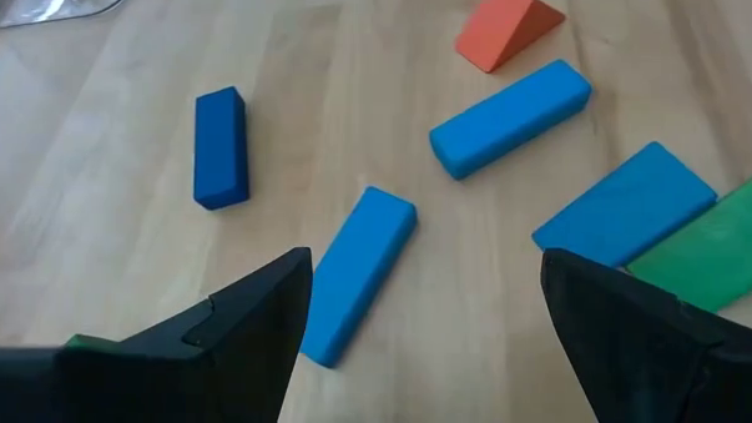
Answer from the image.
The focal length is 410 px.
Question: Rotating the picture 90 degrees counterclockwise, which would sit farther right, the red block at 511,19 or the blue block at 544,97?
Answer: The blue block

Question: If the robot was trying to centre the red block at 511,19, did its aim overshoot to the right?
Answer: No

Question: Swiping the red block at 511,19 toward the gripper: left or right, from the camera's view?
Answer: Left

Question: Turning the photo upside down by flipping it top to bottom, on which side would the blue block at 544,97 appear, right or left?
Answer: Right

